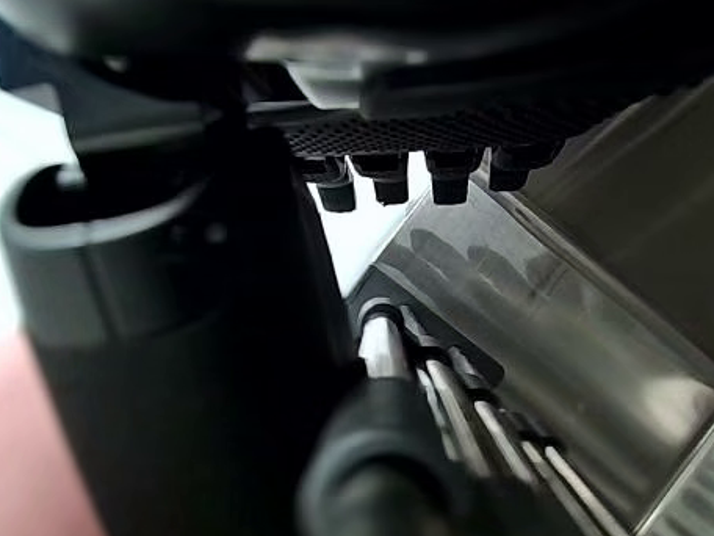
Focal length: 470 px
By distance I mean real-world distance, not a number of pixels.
How long would a straight line from the spot at pixel column 256, row 115 to the spot at pixel column 415, row 129 be?
The distance of the spot at pixel column 256, row 115 from the spot at pixel column 415, row 129 is about 2.6cm.
Tell me the distance from the camera to the spot at pixel column 390, row 416.
Seen from the camera, the spot at pixel column 390, row 416 lies at a depth of 5.5cm.
What's the camera depth reading for the spot at pixel column 512, row 177?
In camera coordinates, the spot at pixel column 512, row 177 has a depth of 11.9cm.
Give the depth of the spot at pixel column 256, row 115 relative to the camera.
Seen from the camera, the spot at pixel column 256, row 115 lies at a depth of 7.9cm.
